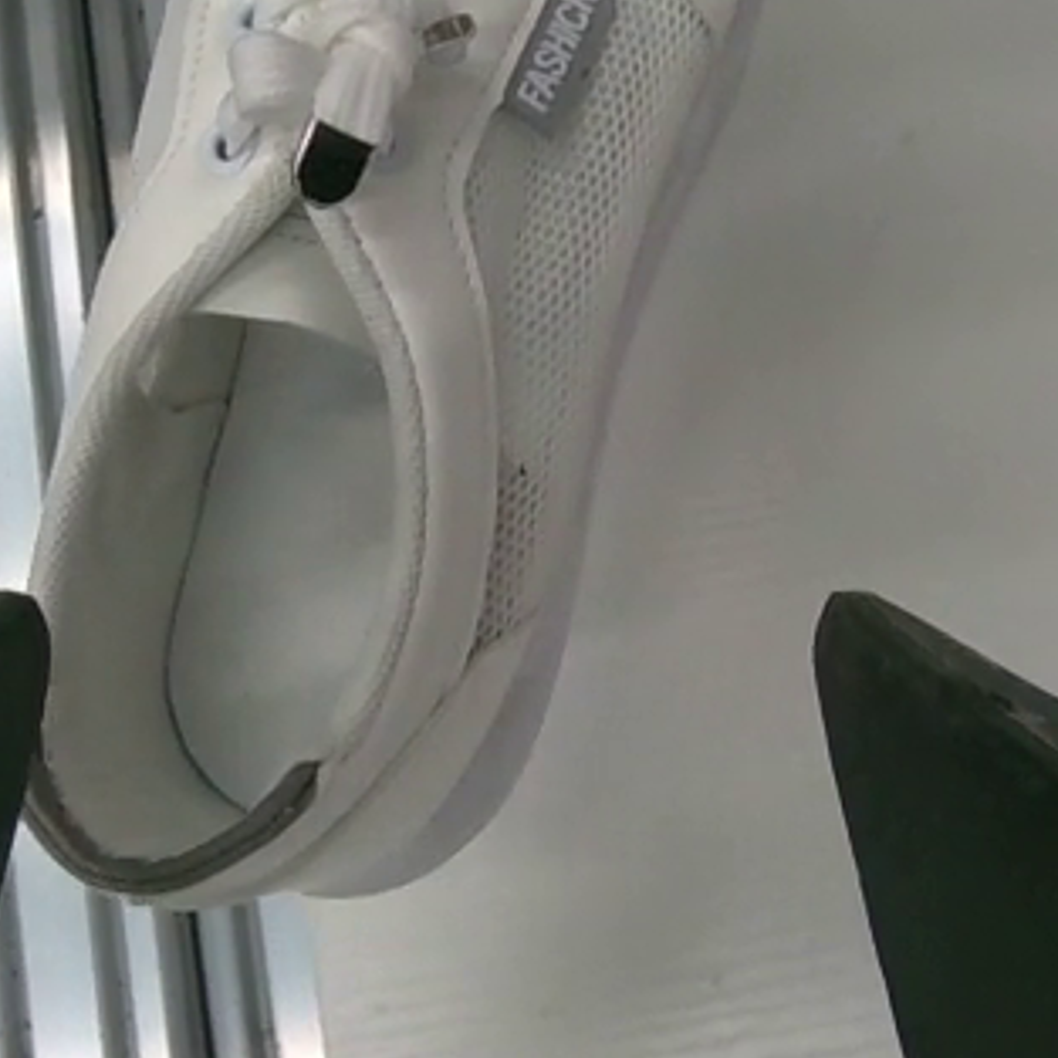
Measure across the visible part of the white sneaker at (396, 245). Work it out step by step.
Actual size ≈ 7.6 cm
Edge pixels: (138, 175), (633, 311)
Size in the image = √((633 - 138)² + (311 - 175)²) = 513 px
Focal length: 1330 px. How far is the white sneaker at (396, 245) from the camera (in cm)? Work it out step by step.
Depth = focal length × actual size / size in the image = 1330 × 7.6 / 513 = 19.7 cm
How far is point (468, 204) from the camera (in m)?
0.183
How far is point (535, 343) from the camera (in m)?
0.193
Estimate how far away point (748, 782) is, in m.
0.335
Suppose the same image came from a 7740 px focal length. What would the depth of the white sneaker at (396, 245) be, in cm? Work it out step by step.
Depth = focal length × actual size / size in the image = 7740 × 7.6 / 513 = 114.7 cm
